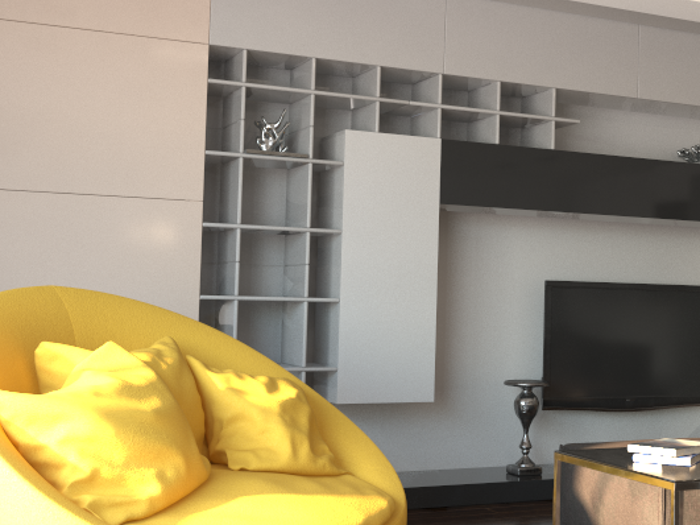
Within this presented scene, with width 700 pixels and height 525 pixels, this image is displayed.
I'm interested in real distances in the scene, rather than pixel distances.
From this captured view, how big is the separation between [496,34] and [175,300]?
2044 millimetres

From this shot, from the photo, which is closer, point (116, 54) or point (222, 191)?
point (116, 54)

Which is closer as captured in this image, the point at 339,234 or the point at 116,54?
the point at 116,54

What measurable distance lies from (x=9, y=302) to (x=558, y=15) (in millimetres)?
3384

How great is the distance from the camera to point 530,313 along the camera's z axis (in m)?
6.24

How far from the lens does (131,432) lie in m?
3.11

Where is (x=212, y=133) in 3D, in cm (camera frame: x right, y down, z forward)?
(-64, -61, 567)

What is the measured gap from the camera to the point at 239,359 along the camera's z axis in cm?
416

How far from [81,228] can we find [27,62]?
0.72 m

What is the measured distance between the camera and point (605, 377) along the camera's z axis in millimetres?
6237

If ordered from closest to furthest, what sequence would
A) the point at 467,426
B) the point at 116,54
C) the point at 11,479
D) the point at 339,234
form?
the point at 11,479 → the point at 116,54 → the point at 339,234 → the point at 467,426

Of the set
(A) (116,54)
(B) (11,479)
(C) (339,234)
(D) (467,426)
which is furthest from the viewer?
(D) (467,426)

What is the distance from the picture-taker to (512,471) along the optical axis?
5.87 m

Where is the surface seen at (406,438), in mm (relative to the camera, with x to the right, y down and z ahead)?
(291, 902, 5987)

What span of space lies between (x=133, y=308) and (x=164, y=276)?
1.20m

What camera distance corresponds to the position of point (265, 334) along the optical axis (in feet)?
18.8

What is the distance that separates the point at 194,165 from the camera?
5.27 m

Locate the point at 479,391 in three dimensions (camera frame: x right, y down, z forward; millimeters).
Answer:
(681, 682, 6132)

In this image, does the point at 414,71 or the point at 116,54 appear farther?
the point at 414,71

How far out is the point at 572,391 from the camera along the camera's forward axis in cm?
617

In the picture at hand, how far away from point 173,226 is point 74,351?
1.78 m

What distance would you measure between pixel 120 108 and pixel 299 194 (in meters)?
0.90

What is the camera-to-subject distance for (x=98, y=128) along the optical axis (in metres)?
5.14
